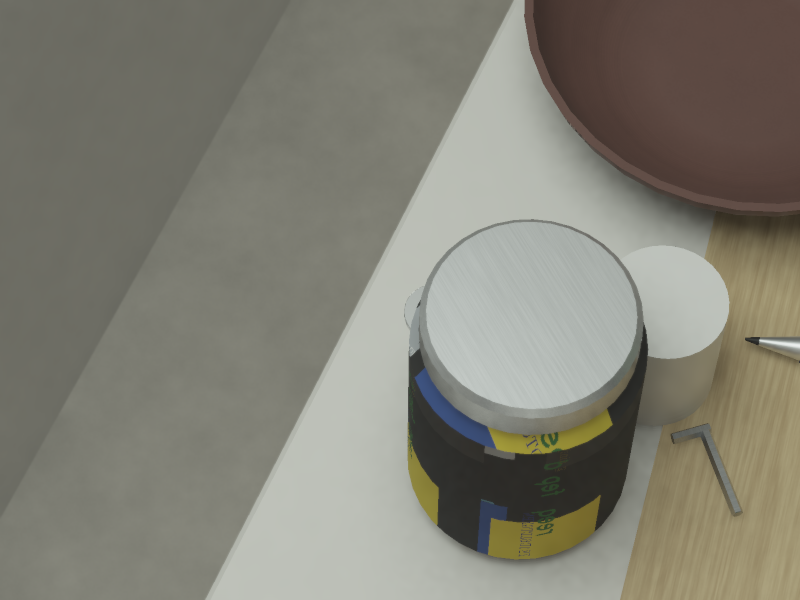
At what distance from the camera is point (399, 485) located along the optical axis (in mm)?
879

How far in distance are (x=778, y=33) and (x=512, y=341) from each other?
0.726 feet

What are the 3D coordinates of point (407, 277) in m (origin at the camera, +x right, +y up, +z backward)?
(0.002, 0.008, -0.914)

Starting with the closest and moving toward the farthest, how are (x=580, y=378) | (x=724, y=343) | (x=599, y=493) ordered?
(x=580, y=378) → (x=599, y=493) → (x=724, y=343)

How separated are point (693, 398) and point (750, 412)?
2.4cm

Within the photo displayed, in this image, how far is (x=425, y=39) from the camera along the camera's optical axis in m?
2.027

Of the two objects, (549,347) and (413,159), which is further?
(413,159)

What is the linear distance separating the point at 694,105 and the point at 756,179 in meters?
0.036

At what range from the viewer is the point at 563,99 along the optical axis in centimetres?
90.8

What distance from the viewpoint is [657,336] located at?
0.847 meters

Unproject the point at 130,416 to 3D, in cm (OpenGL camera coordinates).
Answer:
(-18.5, -8.0, -188.2)

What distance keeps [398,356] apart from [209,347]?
3.330ft

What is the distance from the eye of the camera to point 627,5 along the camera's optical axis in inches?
37.59

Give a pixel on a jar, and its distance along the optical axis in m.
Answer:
[524, 388], 0.778 m

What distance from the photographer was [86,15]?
1.634 meters

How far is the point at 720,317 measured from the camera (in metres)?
0.851

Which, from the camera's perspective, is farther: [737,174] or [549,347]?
[737,174]

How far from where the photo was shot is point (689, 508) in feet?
2.864
